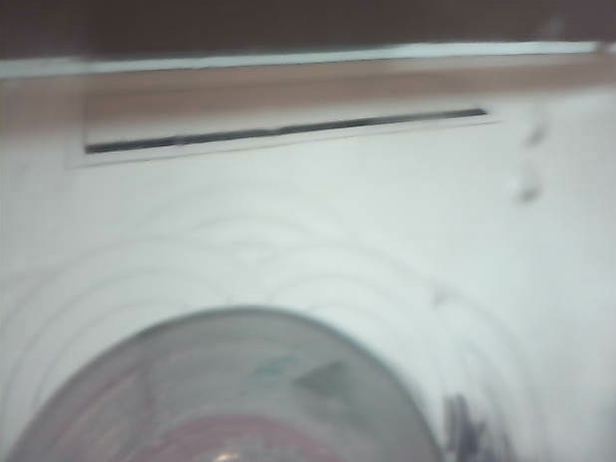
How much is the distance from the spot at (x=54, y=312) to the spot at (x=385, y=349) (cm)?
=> 17.1 cm
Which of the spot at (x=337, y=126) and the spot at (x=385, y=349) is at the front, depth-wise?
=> the spot at (x=385, y=349)
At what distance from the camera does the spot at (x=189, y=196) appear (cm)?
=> 31.5 cm
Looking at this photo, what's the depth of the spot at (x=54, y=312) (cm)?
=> 23.5 cm
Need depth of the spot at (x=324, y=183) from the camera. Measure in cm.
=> 34.0 cm
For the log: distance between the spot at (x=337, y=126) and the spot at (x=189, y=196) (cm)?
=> 15.8 cm
